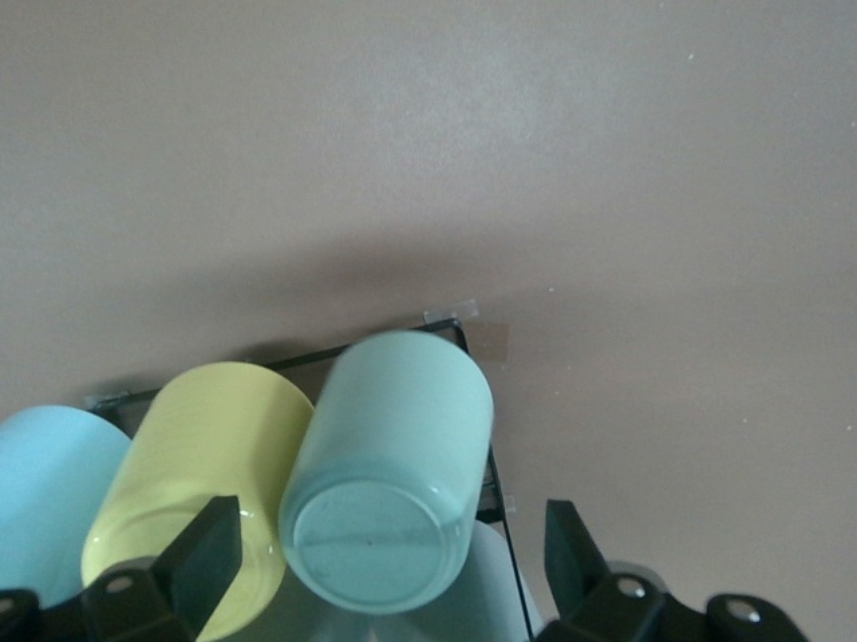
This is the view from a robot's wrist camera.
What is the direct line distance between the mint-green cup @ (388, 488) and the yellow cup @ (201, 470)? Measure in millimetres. 64 millimetres
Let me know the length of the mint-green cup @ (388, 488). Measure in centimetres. 10.0 centimetres
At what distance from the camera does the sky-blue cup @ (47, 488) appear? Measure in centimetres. 18.6 centimetres
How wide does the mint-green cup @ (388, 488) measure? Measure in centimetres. 6.1 centimetres
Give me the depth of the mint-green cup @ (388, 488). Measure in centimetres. 15.4 centimetres
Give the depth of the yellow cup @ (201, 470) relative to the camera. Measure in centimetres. 16.8 centimetres
